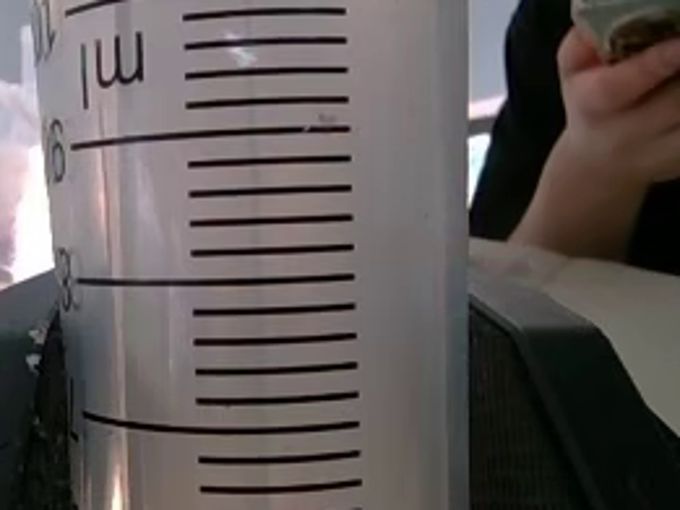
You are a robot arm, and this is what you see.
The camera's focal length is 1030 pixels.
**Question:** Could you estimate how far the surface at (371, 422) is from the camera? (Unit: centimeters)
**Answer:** 8.2 centimeters from the camera.

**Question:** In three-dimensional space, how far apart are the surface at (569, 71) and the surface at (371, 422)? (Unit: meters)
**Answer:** Around 0.489 meters.

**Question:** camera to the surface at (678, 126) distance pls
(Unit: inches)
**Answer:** Depth: 20.2 inches.

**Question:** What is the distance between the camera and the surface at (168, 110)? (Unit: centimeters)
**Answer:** The surface at (168, 110) sits about 7.7 centimeters away.

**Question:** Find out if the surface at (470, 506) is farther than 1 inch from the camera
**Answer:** Yes

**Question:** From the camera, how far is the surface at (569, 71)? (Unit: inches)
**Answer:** Estimated at 21.5 inches.

